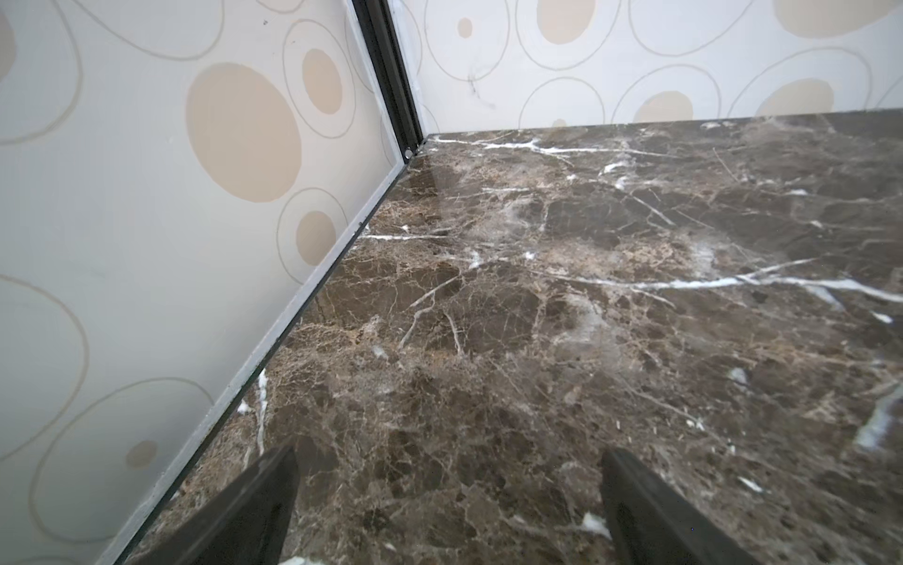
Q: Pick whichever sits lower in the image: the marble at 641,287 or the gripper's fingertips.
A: the gripper's fingertips
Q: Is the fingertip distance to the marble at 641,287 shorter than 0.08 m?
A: no
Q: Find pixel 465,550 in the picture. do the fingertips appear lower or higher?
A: higher
